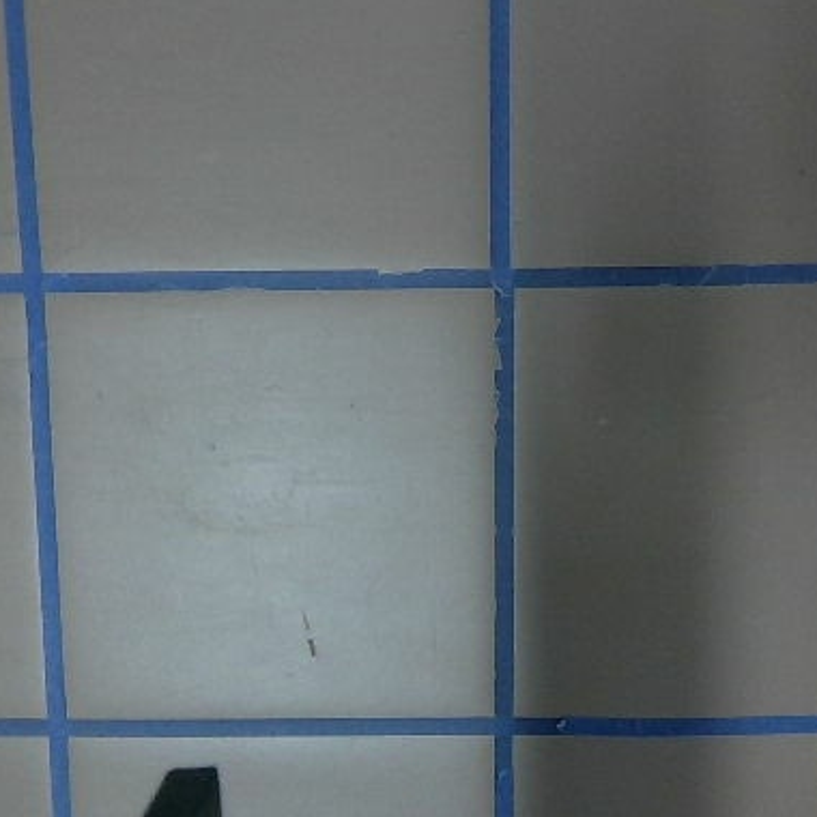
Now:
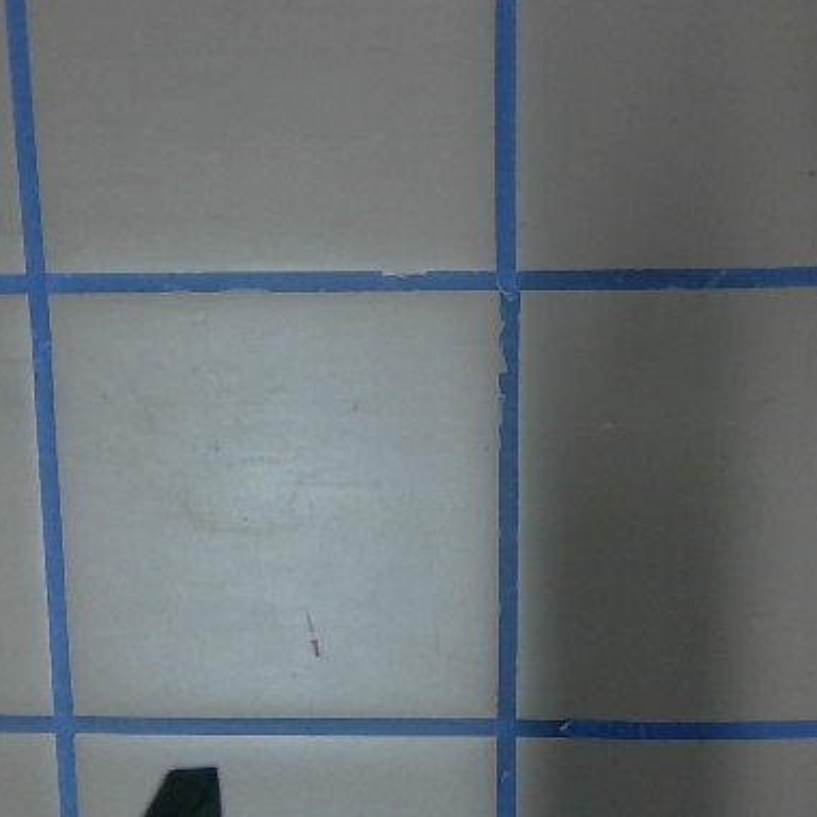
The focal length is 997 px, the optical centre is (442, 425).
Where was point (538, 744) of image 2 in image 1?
[535, 742]
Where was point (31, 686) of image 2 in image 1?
[24, 689]
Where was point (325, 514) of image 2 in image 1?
[322, 513]
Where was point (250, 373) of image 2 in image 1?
[247, 371]
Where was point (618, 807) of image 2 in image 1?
[615, 805]
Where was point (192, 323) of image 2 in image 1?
[189, 322]
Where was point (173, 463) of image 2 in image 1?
[169, 462]
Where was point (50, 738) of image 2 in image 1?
[43, 742]
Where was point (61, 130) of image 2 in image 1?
[58, 130]
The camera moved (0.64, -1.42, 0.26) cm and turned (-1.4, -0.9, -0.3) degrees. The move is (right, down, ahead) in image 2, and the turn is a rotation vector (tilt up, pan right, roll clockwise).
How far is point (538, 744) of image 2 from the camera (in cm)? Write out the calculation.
Same point in image 1: (535, 742)
Lens distortion: small
With the camera's turn undone = (535, 742) rotated by (1.4, 0.9, 0.3) degrees = (548, 716)
Parallax in y = 716 - 744 = -28 px
Pixels from centre = 716 - 425 = 291 px
Depth = (focal length * move down - pixels from centre * move ahead) / parallax = (997 * (-1.42) - 291 * 0.26) / (-28) = (-1415.74 - 75.66) / (-28) = -1491.4 / (-28) = 53.3 cm
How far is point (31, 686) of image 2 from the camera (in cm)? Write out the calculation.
Same point in image 1: (24, 689)
Lens distortion: small
With the camera's turn undone = (24, 689) rotated by (1.4, 0.9, 0.3) degrees = (43, 659)
Parallax in y = 659 - 686 = -27 px
Pixels from centre = 659 - 425 = 234 px
Depth = (focal length * move down - pixels from centre * move ahead) / parallax = (997 * (-1.42) - 234 * 0.26) / (-27) = (-1415.74 - 60.84) / (-27) = -1476.58 / (-27) = 54.7 cm
